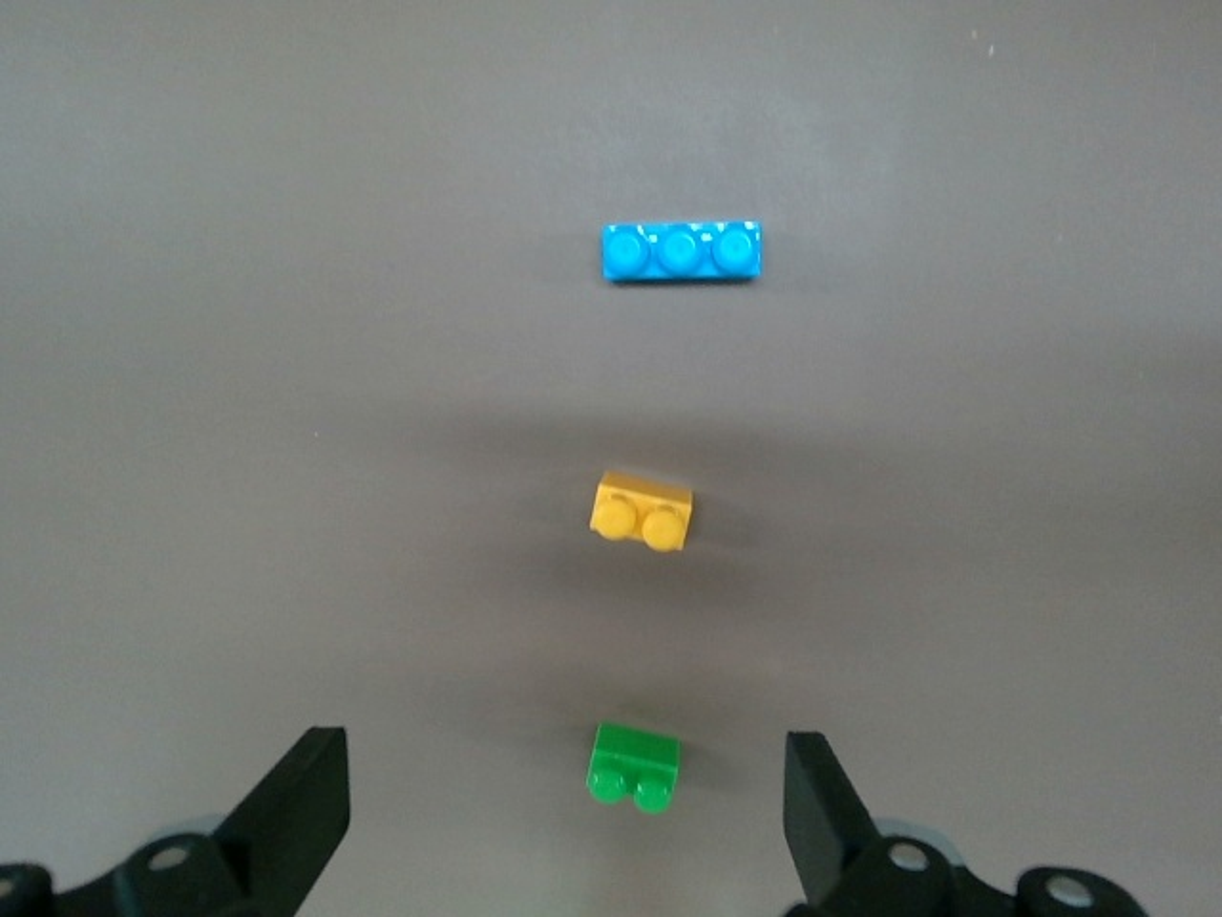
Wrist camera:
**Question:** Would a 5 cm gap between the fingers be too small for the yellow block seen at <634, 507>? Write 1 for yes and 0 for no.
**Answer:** 0

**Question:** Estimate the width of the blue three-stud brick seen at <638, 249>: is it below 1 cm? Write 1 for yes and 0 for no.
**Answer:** 0

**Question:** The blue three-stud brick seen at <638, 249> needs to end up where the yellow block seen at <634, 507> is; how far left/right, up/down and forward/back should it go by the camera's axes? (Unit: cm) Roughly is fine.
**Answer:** left: 0 cm, down: 15 cm, forward: 5 cm

